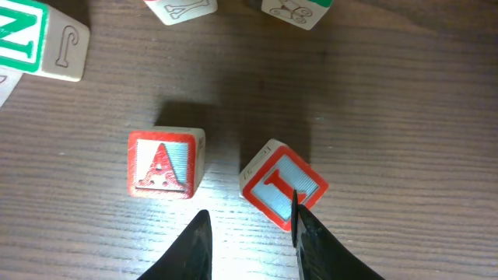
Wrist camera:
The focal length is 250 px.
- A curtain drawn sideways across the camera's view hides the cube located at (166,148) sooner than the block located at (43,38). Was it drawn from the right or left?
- Right.
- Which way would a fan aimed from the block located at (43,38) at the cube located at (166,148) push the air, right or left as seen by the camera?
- Right.
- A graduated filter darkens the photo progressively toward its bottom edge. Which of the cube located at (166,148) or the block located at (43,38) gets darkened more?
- The cube.
